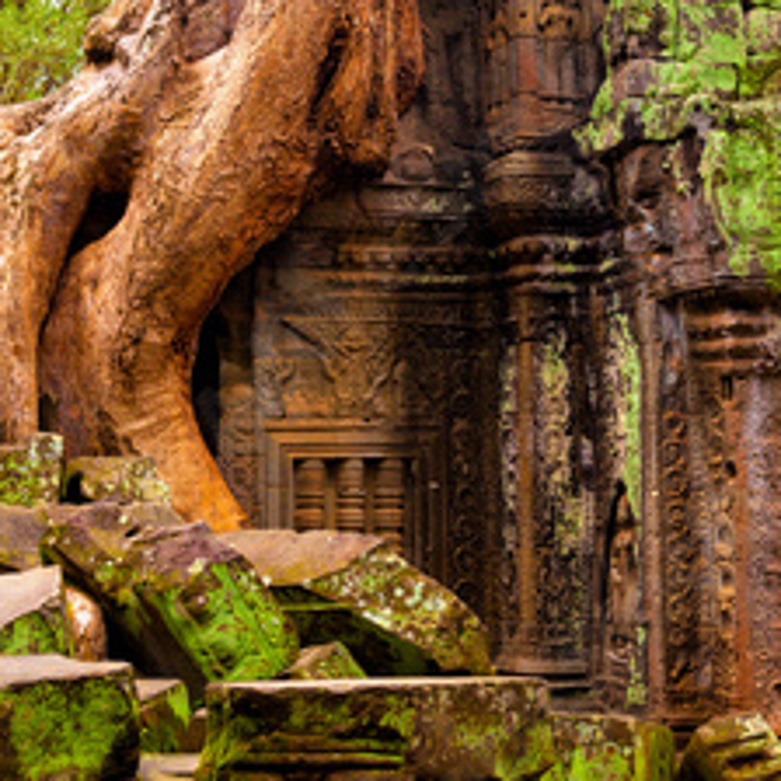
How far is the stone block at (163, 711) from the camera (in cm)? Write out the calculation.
Edge pixels: (163, 677), (163, 753)
Real size: about 19.6 cm
Size in pixels = 753 - 677 = 76 px
Focal length: about 1740 px
Distance from the camera = focal length * real size / size in pixels = 1740 * 19.6 / 76 = 448.7 cm
